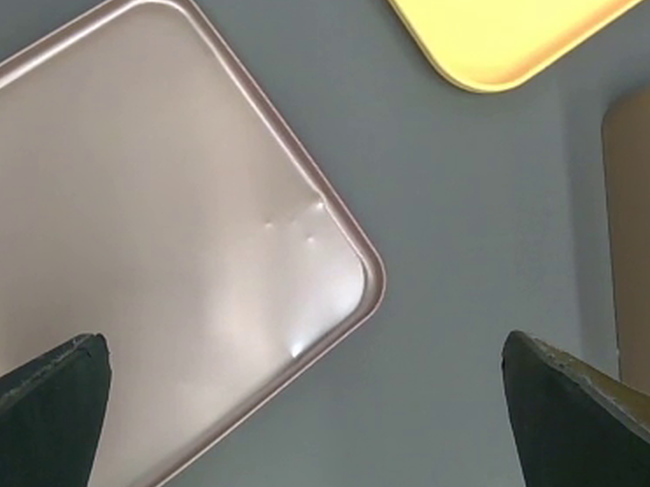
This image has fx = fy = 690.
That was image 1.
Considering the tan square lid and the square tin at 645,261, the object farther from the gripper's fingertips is the square tin.
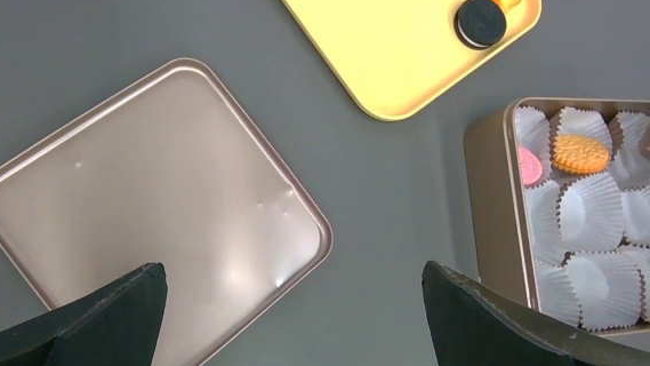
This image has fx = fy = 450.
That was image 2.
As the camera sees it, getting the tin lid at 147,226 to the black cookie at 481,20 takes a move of 27.0 cm to the right, 17.9 cm up and 7.3 cm forward.
